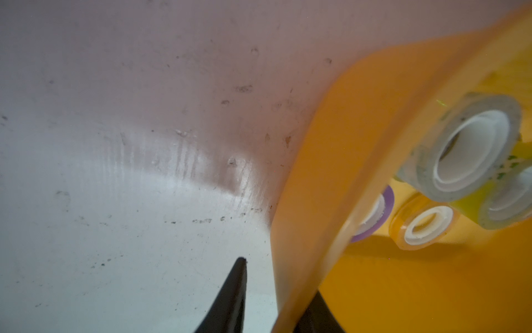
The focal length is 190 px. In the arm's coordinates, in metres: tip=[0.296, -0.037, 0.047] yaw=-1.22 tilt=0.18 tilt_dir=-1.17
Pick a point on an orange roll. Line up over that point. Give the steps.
Orange roll: at (412, 236)
Where the gripper would land: (256, 217)
Error right in the image ~ 0.131 m
Error up in the image ~ -0.034 m
Image right, in the arm's axes = (cos(yaw), sin(yaw)) = (cos(-1.22), sin(-1.22)) = (0.344, -0.939)
Image up, in the arm's axes = (-sin(yaw), cos(yaw)) = (0.939, 0.344)
Move = error right * image right + error up * image up = 0.131 * (0.344, -0.939) + (-0.034) * (0.939, 0.344) = (0.013, -0.135) m
New position = tip + move = (0.296, -0.037) + (0.013, -0.135) = (0.309, -0.172) m
Length of the move = sqrt(0.013**2 + (-0.135)**2) = 0.136 m
Lined up to begin with (within 0.02 m)? 0.136 >= 0.02, so no
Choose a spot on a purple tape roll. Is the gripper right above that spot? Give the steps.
Purple tape roll: at (383, 207)
Where the gripper would land: (256, 217)
Error right in the image ~ 0.090 m
Error up in the image ~ 0.002 m
Image right, in the arm's axes = (cos(yaw), sin(yaw)) = (cos(-1.22), sin(-1.22)) = (0.344, -0.939)
Image up, in the arm's axes = (-sin(yaw), cos(yaw)) = (0.939, 0.344)
Move = error right * image right + error up * image up = 0.090 * (0.344, -0.939) + 0.002 * (0.939, 0.344) = (0.033, -0.084) m
New position = tip + move = (0.296, -0.037) + (0.033, -0.084) = (0.329, -0.121) m
Length of the move = sqrt(0.033**2 + (-0.084)**2) = 0.090 m
Lined up (within 0.02 m)? 0.090 >= 0.02, so no
